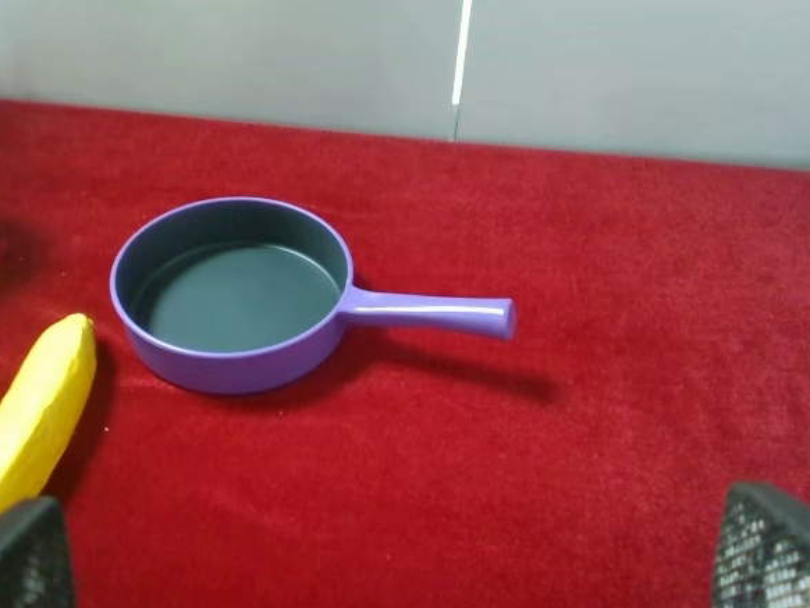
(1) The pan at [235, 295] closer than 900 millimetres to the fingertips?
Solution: yes
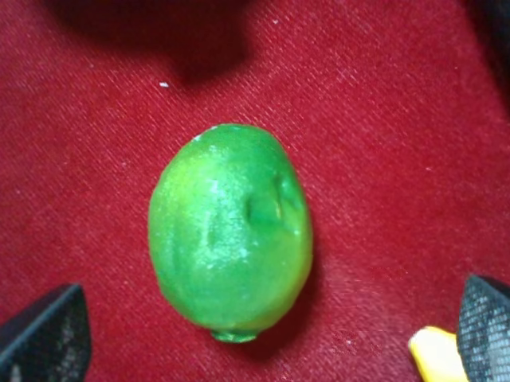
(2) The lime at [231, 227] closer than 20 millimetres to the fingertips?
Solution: no
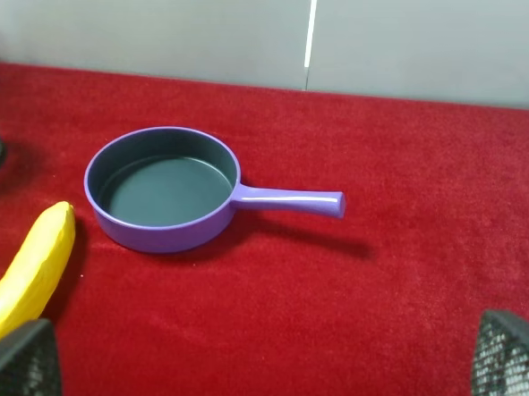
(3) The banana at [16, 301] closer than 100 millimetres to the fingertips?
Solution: no
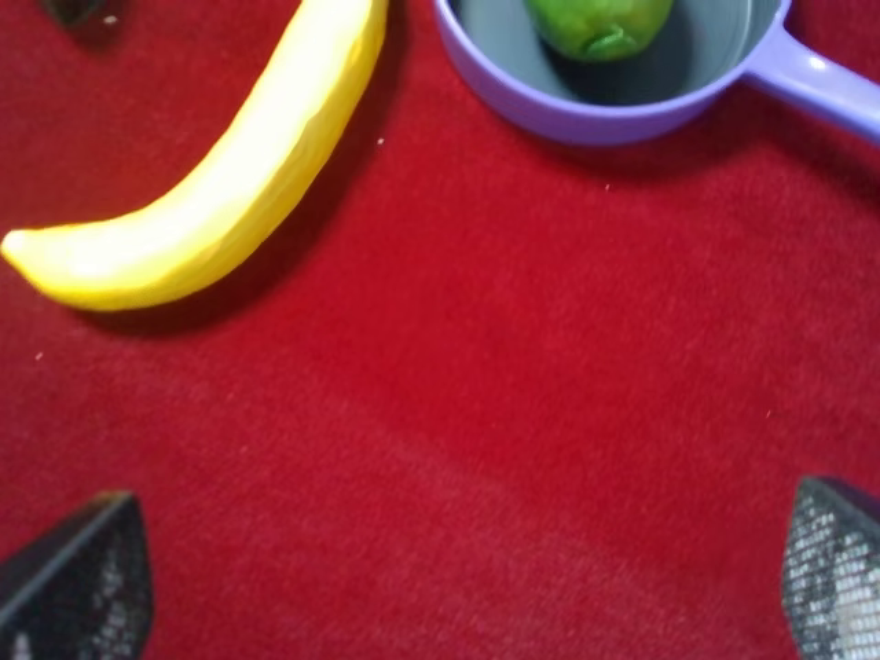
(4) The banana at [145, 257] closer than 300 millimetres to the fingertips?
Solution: yes
